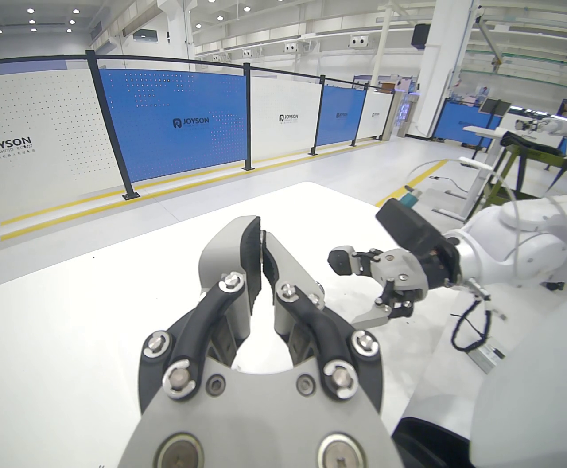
Which is the far one, the spot at pixel x=190, y=115 or the spot at pixel x=81, y=400?
Farther: the spot at pixel x=190, y=115
Straight-line distance, the spot at pixel x=190, y=115 to the spot at pixel x=81, y=400?
They're about 7.8 feet apart.
Let me know the depth of the spot at pixel x=133, y=137.
It's 6.0 feet away.
Please tell me the depth of the spot at pixel x=146, y=161 as seen from the camera.
Looks like 6.5 feet.
Give the range difference of the spot at pixel x=433, y=217 relative to the spot at pixel x=363, y=310.
5.6 feet behind.
Can you tell if the spot at pixel x=380, y=323 is more than 0.4 feet away from the camera? Yes or no?
Yes.
How far would I have to move to get from the spot at pixel x=433, y=217 to the spot at pixel x=133, y=137 in a straight line?
~9.7 feet
What distance separates the spot at pixel x=146, y=161 from the spot at pixel x=363, y=310?
They're about 7.4 feet apart.
